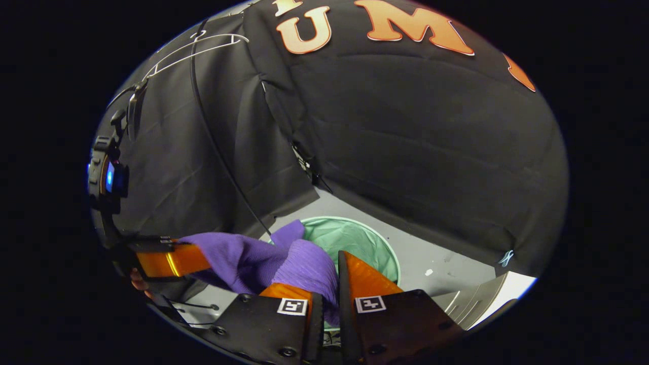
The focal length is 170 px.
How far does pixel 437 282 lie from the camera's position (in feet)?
1.91

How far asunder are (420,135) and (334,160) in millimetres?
514

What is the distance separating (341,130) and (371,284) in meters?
0.76

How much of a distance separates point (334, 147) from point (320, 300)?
2.738 ft

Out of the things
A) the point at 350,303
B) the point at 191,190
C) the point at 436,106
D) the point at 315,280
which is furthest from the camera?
the point at 191,190

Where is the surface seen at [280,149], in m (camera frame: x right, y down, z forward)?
(-0.295, -0.273, 1.014)

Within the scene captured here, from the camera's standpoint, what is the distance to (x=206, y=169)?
745 mm

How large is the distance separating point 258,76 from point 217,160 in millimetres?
642

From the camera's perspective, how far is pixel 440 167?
53.1 centimetres

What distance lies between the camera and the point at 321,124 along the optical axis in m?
0.79

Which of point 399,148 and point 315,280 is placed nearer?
point 315,280

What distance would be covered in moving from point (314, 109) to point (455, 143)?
0.68 m

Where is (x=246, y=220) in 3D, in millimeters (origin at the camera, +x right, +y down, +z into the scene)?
(-594, 291, 1089)

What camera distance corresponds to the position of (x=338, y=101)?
2.058 ft

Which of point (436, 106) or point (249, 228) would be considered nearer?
point (436, 106)

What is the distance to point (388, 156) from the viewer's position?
676mm

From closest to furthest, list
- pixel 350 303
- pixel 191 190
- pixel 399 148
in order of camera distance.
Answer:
pixel 350 303 < pixel 399 148 < pixel 191 190

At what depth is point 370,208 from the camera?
964mm

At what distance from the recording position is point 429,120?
446 mm

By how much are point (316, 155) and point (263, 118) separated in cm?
43.8

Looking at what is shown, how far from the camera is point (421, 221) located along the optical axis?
2.567 ft

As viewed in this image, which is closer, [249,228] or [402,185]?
[402,185]

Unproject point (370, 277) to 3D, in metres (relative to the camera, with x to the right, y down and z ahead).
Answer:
(0.031, 0.072, 0.094)
